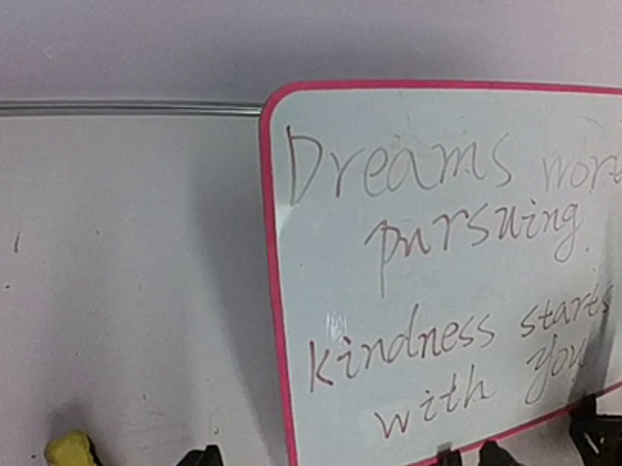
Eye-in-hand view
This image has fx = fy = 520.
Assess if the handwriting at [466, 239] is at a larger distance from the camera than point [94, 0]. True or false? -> False.
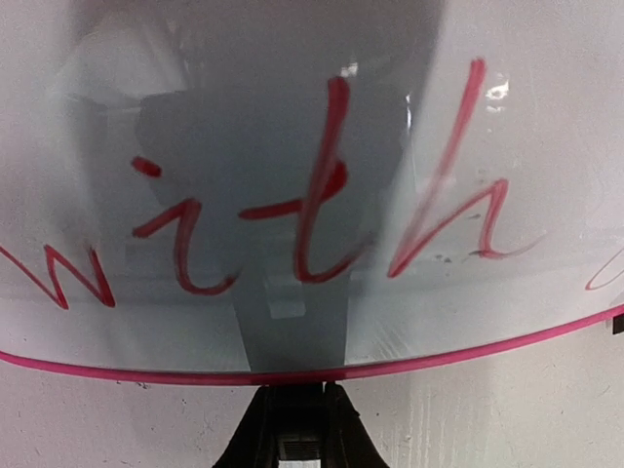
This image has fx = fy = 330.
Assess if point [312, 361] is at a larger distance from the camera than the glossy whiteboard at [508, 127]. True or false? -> True.
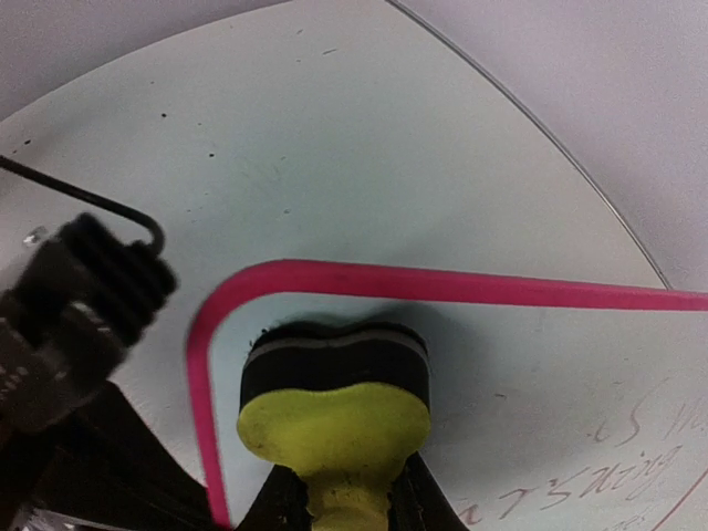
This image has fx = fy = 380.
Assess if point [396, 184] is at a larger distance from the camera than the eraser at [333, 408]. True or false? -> True.
